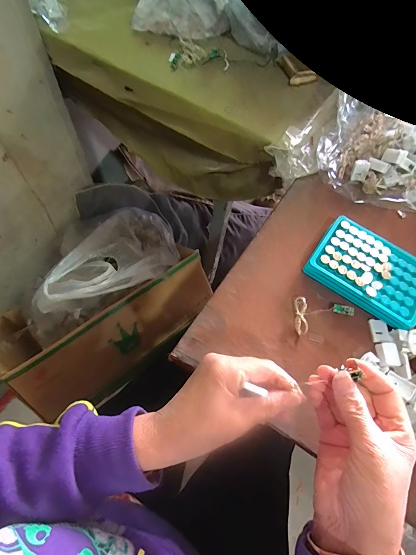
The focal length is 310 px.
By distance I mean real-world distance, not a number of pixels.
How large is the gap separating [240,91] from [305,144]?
5.18 inches

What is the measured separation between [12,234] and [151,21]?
497mm

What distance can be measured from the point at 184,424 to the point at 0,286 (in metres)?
0.668

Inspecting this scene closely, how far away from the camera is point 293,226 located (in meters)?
0.422

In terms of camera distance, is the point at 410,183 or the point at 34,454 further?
the point at 410,183

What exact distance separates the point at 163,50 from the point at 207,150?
0.622 ft

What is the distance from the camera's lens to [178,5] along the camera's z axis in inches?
20.74

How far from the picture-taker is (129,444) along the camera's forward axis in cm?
23.0

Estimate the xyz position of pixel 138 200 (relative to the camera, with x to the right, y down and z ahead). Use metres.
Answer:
(-0.192, -0.213, 0.843)

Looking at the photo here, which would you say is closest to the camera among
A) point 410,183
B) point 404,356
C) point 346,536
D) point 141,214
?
point 346,536

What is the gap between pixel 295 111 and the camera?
1.540 feet

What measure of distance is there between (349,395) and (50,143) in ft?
2.318

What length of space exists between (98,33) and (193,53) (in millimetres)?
170

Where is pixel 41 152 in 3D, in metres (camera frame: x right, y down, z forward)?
(-0.349, -0.262, 0.635)

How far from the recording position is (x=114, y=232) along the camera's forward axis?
0.662m

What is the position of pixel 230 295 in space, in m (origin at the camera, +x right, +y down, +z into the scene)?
(0.026, 0.021, 0.362)

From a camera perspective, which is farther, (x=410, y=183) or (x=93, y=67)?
(x=93, y=67)

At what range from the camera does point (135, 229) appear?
28.87 inches

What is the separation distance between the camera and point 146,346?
2.079 ft

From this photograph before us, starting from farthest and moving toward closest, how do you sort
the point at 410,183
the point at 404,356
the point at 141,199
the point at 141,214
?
the point at 141,199
the point at 141,214
the point at 410,183
the point at 404,356

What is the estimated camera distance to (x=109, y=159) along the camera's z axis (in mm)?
1192

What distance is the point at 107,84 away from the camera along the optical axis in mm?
516
